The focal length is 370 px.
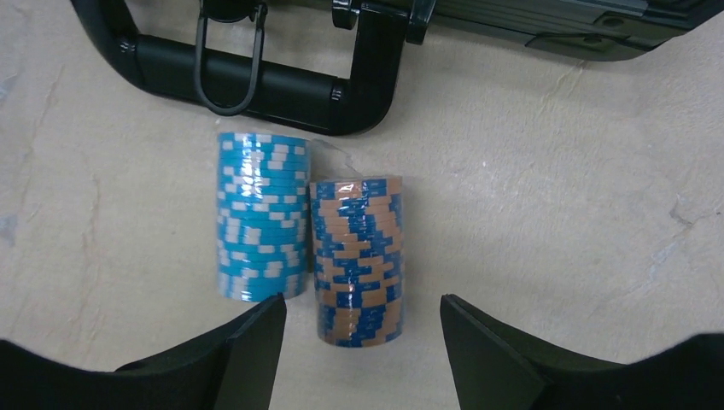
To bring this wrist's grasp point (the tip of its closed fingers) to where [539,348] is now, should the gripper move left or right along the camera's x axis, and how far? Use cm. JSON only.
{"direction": "right", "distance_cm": 4.1}

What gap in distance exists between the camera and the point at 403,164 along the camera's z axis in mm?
177

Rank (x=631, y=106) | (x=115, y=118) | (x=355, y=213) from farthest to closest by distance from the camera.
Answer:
(x=115, y=118), (x=631, y=106), (x=355, y=213)

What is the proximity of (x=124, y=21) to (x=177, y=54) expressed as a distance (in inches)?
1.03

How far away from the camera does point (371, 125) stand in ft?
0.528

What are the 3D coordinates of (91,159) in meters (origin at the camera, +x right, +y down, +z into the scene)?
(-0.145, -0.026, 0.191)

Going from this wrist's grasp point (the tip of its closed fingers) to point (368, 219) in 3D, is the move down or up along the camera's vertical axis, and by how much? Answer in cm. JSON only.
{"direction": "up", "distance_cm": 3.2}

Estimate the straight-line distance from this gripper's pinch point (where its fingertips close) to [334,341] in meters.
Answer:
0.021

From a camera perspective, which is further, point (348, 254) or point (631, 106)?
point (631, 106)

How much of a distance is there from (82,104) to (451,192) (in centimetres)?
19.3

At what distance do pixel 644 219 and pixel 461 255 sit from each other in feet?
0.280

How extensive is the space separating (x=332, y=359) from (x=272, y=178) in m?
0.102

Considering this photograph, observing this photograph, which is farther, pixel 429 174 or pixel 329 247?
pixel 429 174

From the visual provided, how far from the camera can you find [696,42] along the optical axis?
16.1 centimetres

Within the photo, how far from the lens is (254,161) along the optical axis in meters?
0.144

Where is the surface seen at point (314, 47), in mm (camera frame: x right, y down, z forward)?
(-26, -77, 174)

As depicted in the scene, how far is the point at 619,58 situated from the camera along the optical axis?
0.478ft

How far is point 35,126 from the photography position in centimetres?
19.2

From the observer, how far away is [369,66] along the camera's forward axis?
0.472ft

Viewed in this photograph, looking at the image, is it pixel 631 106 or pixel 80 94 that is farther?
pixel 80 94

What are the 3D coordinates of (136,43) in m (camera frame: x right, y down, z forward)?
(-0.101, -0.072, 0.159)

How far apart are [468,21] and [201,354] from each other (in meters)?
0.149

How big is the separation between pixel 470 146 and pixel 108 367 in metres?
0.227

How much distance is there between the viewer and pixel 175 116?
0.607ft

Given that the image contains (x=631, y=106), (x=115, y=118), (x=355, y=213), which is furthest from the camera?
(x=115, y=118)

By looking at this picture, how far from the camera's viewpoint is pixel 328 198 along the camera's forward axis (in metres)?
0.145

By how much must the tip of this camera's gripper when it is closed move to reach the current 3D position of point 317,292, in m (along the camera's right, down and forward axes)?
(-0.019, -0.001, 0.010)
